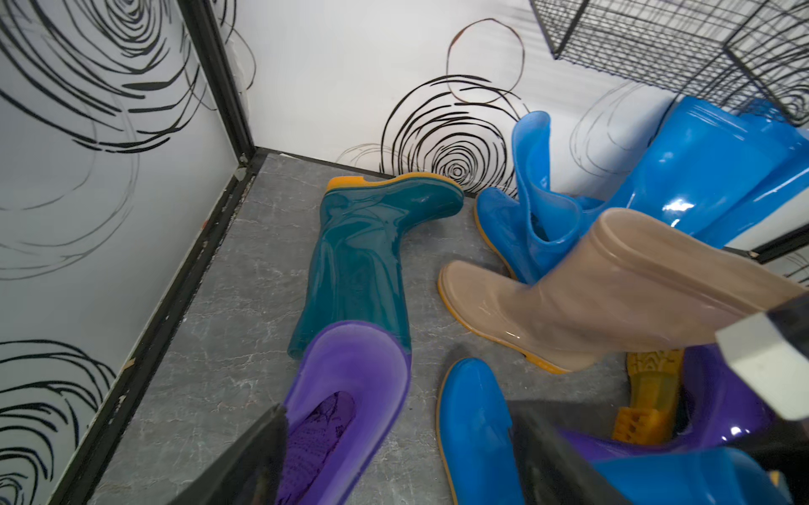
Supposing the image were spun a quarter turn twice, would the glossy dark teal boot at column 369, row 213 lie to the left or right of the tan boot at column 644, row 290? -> Right.
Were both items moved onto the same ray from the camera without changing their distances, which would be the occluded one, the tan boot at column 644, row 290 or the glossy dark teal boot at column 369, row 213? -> The glossy dark teal boot.
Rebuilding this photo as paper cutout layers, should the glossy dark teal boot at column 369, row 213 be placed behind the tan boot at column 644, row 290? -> Yes.
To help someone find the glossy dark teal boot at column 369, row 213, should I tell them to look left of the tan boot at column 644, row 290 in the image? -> Yes.
